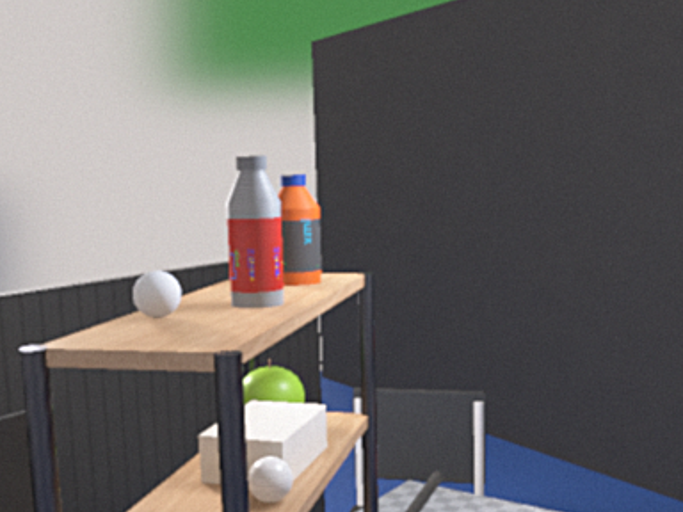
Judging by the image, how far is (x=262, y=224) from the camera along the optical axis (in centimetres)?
80.4

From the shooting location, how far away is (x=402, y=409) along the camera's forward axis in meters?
2.670

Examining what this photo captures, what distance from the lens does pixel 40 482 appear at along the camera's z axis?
0.639 m

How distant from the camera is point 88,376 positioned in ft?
4.781

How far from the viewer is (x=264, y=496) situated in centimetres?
77.9

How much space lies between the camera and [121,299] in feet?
4.978
